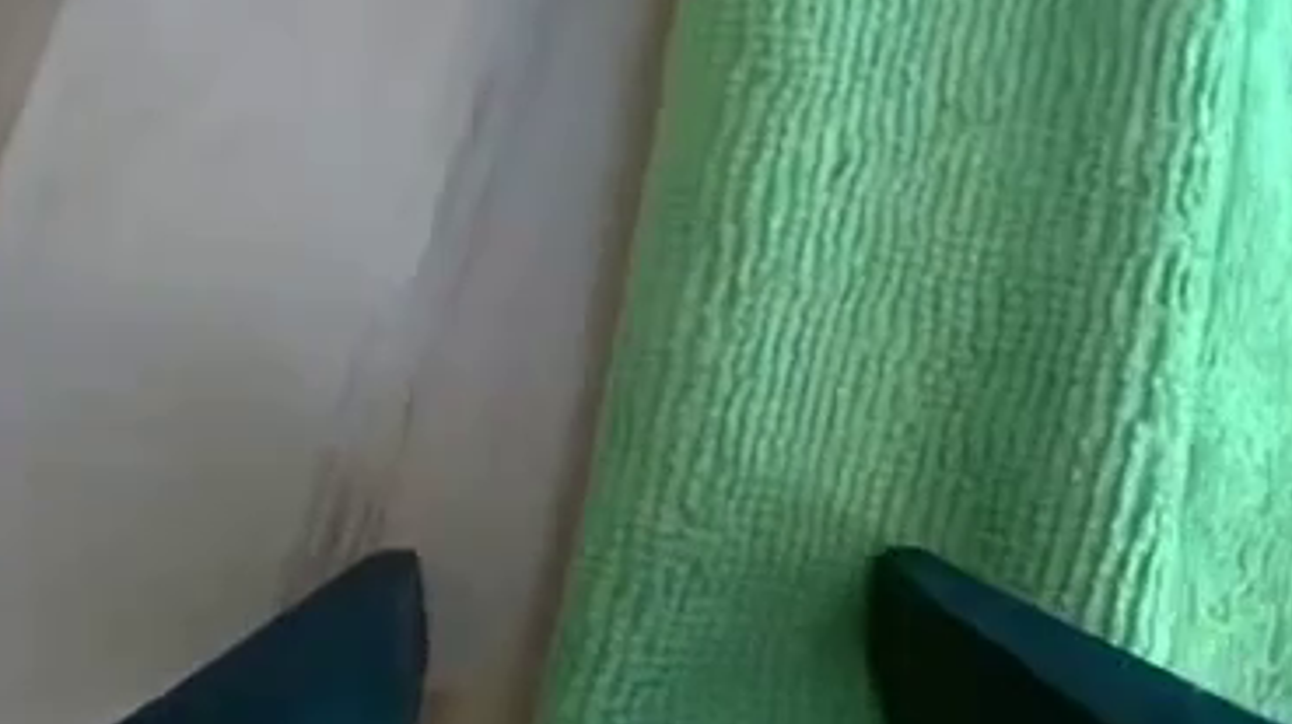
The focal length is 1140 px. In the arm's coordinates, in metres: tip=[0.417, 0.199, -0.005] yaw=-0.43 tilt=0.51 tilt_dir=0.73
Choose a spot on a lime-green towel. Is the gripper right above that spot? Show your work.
Lime-green towel: at (1139, 309)
Going straight down, the gripper lands at: (653, 600)
Offset right in the picture ≈ 0.046 m
Offset up in the picture ≈ 0.028 m
Picture right, in the arm's axes = (cos(yaw), sin(yaw)) = (cos(-0.43), sin(-0.43)) = (0.909, -0.417)
Picture up, in the arm's axes = (-sin(yaw), cos(yaw)) = (0.417, 0.909)
Move = offset right · picture right + offset up · picture up = 0.046 · (0.909, -0.417) + 0.028 · (0.417, 0.909) = (0.053, 0.006) m
New position = tip + move = (0.417, 0.199) + (0.053, 0.006) = (0.470, 0.205) m
Length of the move = √(0.053² + 0.006²) = 0.053 m
Lined up (within 0.02 m)? 0.053 ≥ 0.02, so no
